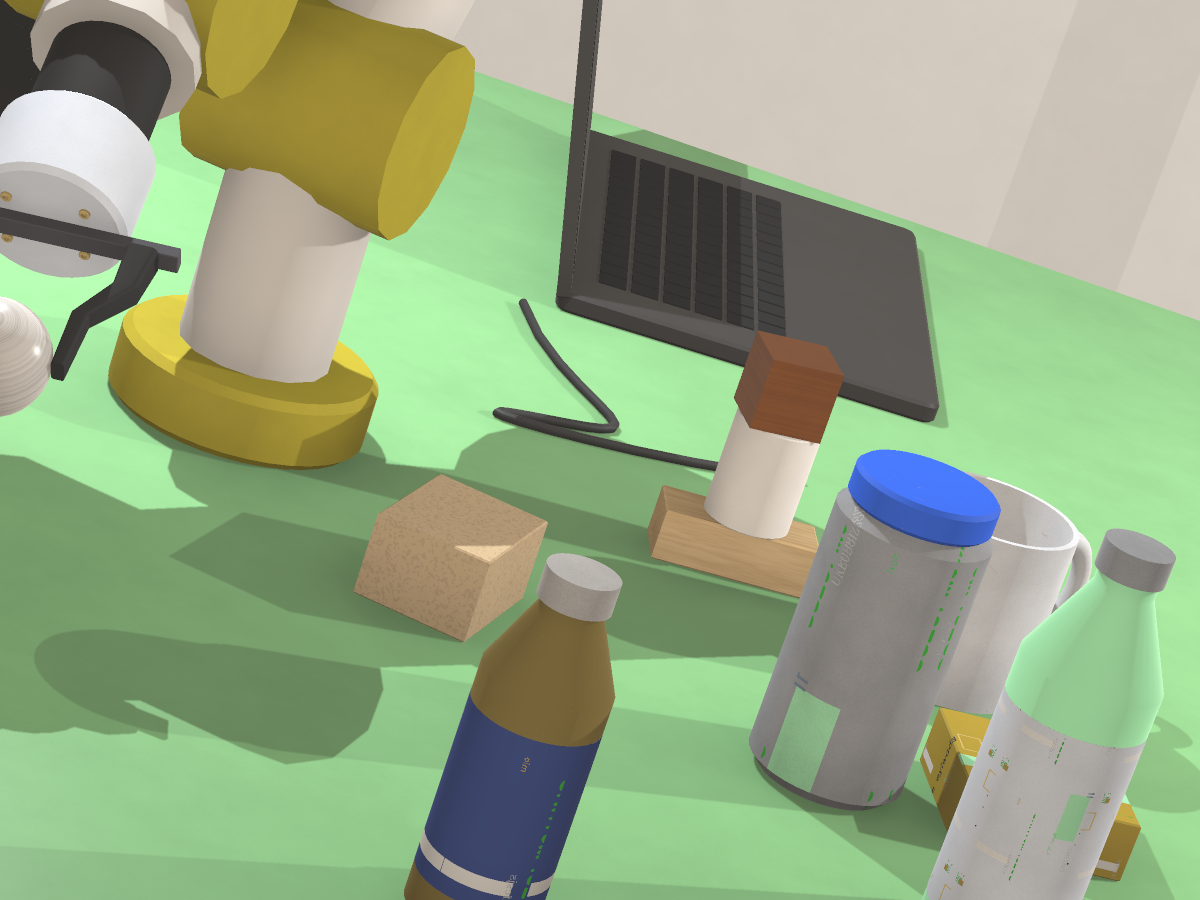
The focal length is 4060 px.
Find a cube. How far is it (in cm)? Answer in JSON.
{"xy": [788, 387], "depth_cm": 194.1}
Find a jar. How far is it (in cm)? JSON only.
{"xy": [875, 630], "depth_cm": 173.8}
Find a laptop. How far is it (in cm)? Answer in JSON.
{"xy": [736, 262], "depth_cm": 241.0}
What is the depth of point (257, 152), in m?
1.893
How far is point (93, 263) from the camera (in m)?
1.727
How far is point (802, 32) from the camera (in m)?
5.349
